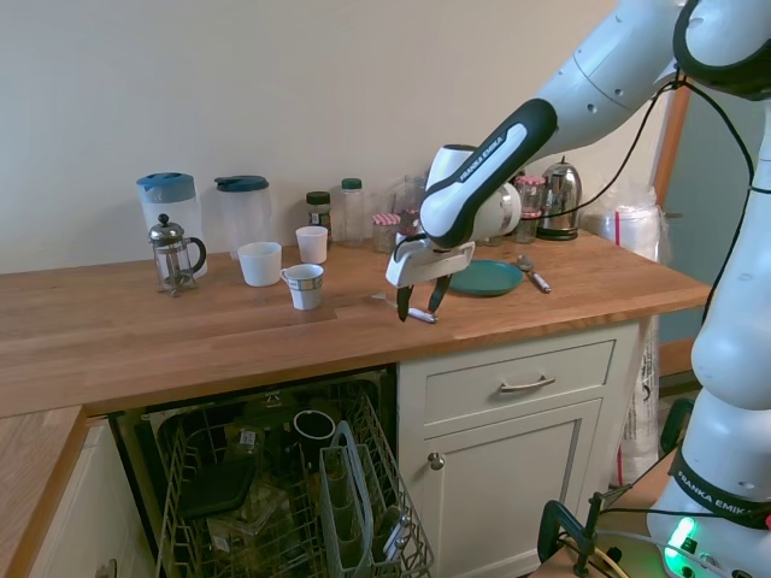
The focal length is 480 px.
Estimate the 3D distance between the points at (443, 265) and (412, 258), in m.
0.098
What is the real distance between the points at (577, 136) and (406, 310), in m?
0.448
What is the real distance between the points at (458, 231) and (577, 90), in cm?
23.2
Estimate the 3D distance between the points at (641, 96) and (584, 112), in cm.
6.2
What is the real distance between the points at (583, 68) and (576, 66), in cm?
1.0
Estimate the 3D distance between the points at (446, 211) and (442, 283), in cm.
29.0
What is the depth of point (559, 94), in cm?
58.7
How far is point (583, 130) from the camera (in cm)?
59.4
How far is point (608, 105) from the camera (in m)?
0.569
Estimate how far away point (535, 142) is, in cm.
59.8
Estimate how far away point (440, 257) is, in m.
0.901
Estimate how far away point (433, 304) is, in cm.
99.7
